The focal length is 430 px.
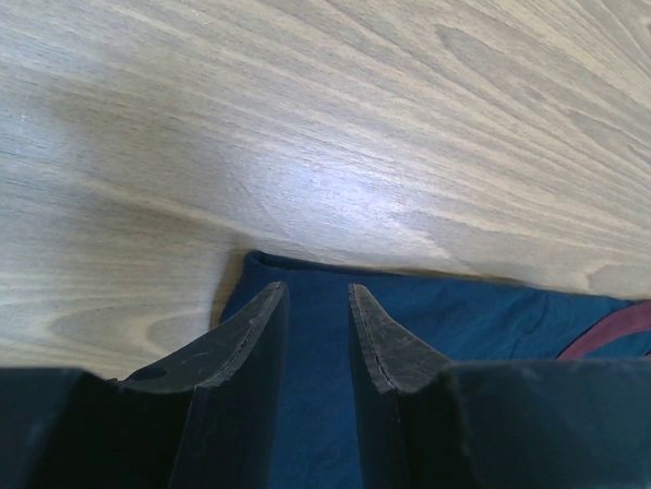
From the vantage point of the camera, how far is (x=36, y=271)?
0.160 meters

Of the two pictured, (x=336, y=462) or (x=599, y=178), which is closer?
(x=336, y=462)

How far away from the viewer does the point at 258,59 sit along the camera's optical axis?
176mm

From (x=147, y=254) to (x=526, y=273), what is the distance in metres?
0.232

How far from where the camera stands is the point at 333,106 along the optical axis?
0.637ft

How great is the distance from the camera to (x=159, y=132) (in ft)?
0.547

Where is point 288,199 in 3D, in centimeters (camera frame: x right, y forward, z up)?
(-1.7, 19.6, 2.1)

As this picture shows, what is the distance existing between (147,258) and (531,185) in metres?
0.223

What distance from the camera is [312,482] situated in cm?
24.6

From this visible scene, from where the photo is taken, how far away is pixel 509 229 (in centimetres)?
26.4

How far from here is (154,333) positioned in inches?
7.29

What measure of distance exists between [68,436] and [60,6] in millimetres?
161

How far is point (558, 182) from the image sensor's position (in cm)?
27.3

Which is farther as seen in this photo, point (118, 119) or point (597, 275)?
point (597, 275)

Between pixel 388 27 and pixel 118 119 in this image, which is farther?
pixel 388 27

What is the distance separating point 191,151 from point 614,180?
0.289 metres

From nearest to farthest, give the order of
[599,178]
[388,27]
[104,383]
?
[104,383], [388,27], [599,178]

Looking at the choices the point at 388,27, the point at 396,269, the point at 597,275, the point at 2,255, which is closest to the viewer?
the point at 2,255

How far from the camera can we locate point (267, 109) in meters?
0.182

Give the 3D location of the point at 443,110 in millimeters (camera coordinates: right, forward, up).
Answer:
(61, 221, 70)

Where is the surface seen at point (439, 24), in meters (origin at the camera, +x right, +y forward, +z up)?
(0.056, 0.207, 0.108)

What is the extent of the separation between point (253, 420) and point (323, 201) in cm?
12.9

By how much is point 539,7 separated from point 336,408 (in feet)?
0.818
